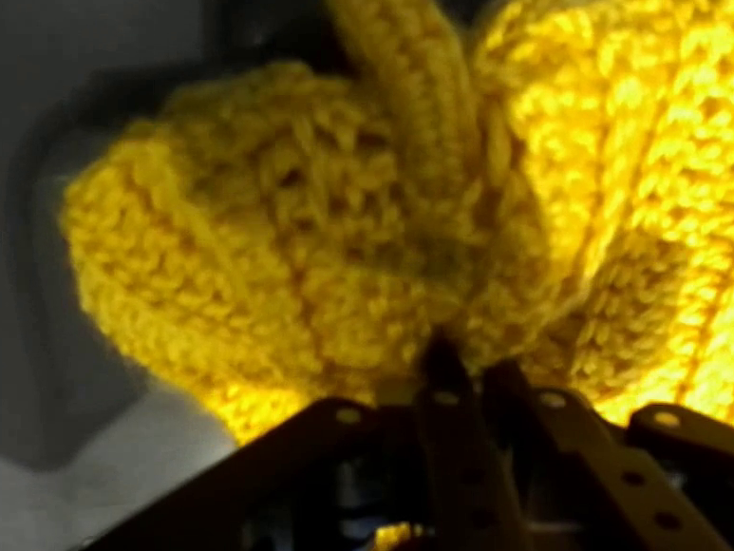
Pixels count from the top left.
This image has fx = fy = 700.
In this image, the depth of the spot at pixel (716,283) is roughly 14.6 centimetres.
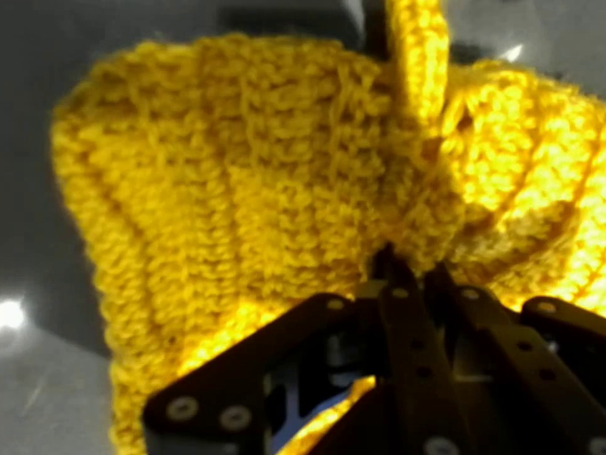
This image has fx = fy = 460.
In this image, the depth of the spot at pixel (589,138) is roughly 13.5 centimetres.
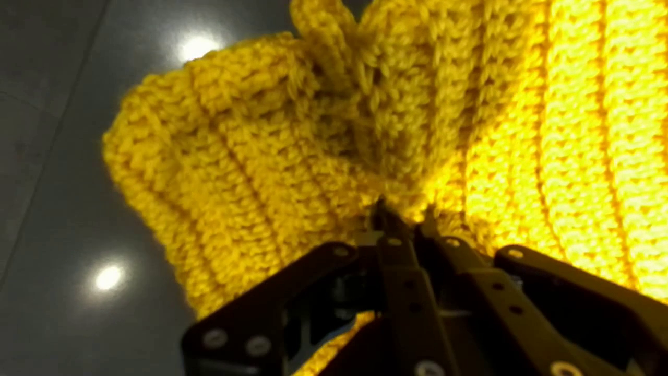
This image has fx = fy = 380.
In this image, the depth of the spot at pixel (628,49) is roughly 14.6 centimetres.
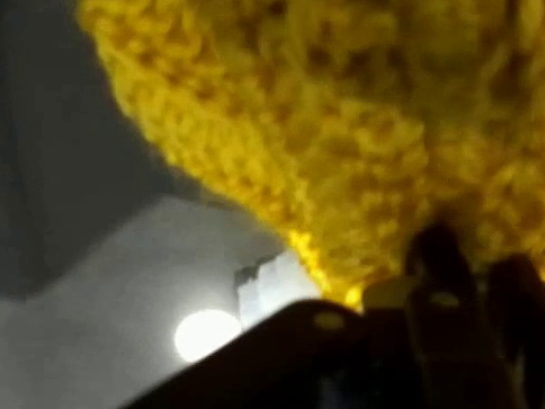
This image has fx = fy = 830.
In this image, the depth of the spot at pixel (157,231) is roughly 18.4 centimetres.
